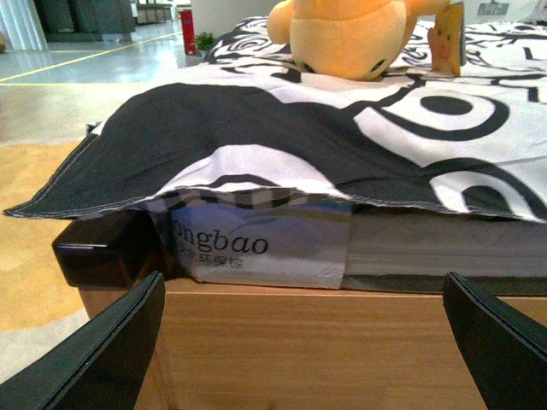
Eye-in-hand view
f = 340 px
Please say distance from gripper finger tip until the plush toy near column 347, row 33.
Answer:
Around 23.3cm
What distance along the pointing axis separates the jaws from the quilt near column 255, row 119?
Answer:
Around 13.3cm
What is the up/down distance the TCP must travel in the tool frame to align with the quilt near column 255, row 119?
Answer:
Up by 1.3cm
